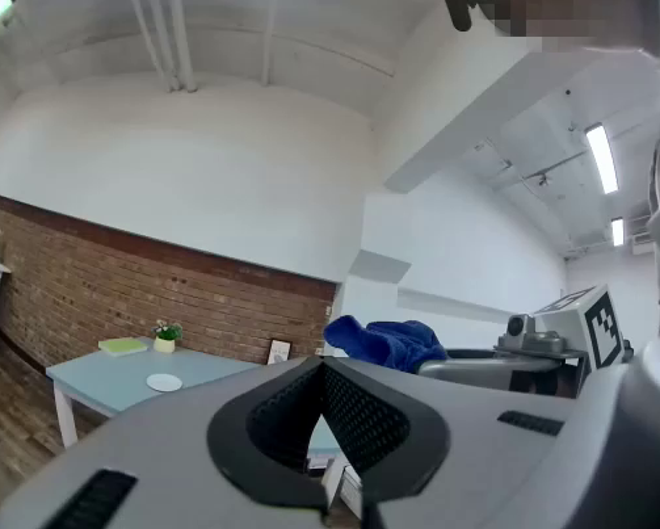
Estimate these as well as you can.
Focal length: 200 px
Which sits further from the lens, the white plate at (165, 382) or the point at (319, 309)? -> The point at (319, 309), it's more distant.
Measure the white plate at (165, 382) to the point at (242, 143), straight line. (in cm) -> Around 158 cm, point to point.
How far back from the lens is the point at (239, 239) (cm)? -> The point at (239, 239) sits about 119 cm away.
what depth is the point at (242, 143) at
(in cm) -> Roughly 128 cm.
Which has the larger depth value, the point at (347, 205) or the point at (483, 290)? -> The point at (483, 290) lies farther out.
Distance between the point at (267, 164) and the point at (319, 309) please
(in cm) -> 113 cm or so.
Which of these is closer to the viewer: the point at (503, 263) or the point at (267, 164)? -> The point at (267, 164), by the look of it.
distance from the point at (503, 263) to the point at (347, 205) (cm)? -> About 217 cm.
